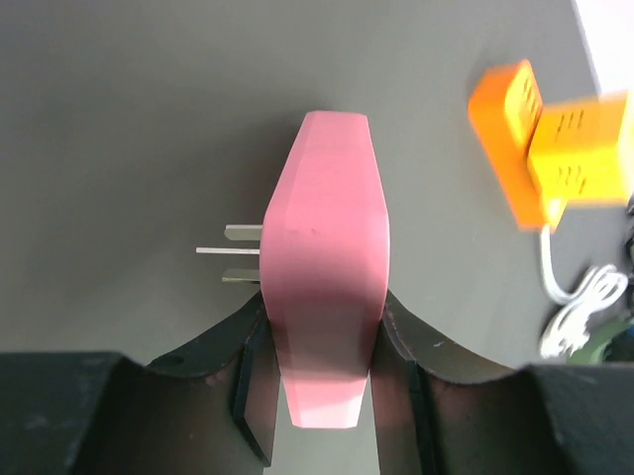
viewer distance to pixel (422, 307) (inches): 11.5
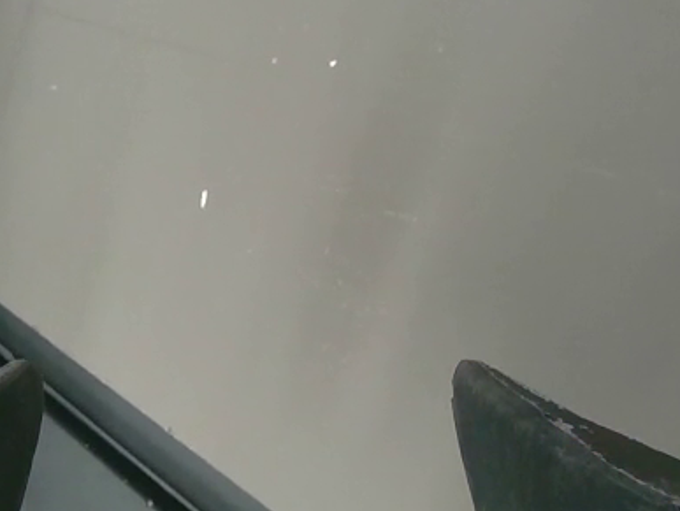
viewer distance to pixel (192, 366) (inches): 13.1
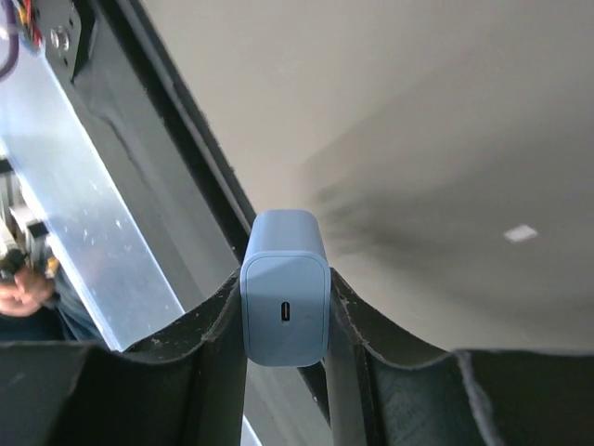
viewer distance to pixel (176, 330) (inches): 3.2
